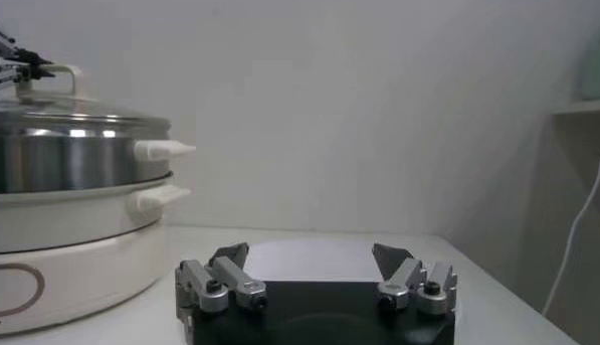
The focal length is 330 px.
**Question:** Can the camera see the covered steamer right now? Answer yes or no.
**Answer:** Yes

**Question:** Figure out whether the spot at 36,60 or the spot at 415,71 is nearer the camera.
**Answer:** spot at 36,60

